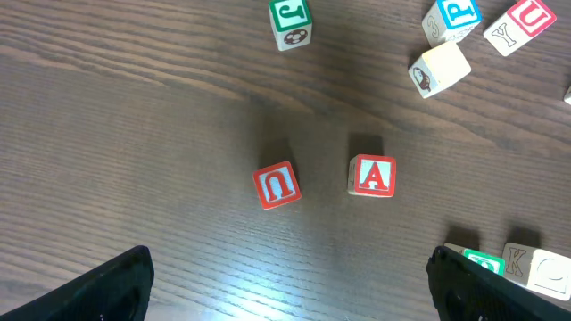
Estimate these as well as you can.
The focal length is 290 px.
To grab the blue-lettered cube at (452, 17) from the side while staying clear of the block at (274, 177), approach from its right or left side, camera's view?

Right.

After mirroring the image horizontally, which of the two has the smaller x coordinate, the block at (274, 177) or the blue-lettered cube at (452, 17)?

The blue-lettered cube.

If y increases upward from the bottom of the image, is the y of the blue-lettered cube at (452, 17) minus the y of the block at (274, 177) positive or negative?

Positive.

